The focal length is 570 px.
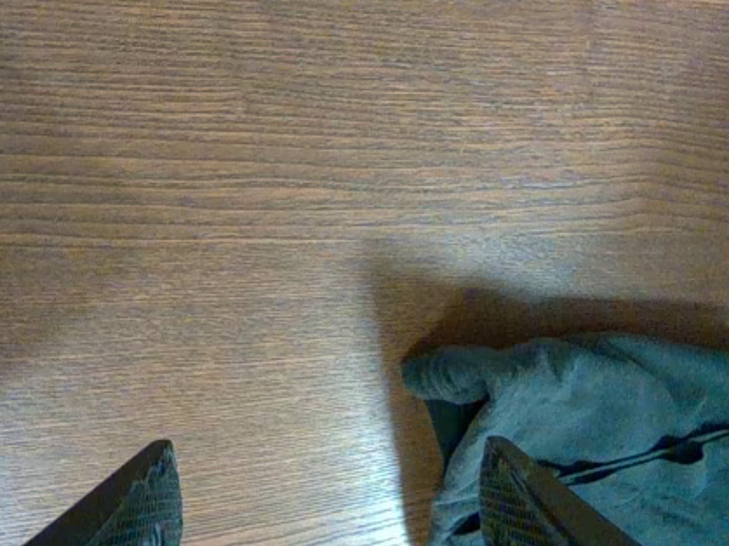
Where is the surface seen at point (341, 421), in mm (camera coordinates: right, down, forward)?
(-11, 69, 263)

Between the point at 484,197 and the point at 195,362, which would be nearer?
the point at 195,362

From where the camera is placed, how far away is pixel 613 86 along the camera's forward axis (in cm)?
26.5

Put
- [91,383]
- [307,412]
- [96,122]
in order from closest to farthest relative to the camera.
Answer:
[96,122], [91,383], [307,412]

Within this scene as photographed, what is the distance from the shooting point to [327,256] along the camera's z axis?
244 mm

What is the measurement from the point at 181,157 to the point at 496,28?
144 mm

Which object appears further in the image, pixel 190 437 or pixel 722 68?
pixel 722 68

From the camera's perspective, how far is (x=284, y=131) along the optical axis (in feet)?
0.75

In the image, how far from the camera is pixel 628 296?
0.29 metres

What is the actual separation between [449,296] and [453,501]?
9.6 centimetres

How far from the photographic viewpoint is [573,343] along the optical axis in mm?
277

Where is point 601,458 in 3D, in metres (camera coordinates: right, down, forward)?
(0.121, 0.095, 0.297)

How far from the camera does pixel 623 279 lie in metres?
0.29

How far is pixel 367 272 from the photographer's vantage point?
25.1cm

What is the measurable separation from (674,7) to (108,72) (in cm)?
25.0

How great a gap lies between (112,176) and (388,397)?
155mm

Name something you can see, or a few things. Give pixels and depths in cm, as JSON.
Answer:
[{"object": "T-shirt", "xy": [628, 433], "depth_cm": 29.5}]

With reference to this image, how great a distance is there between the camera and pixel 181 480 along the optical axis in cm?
24.8
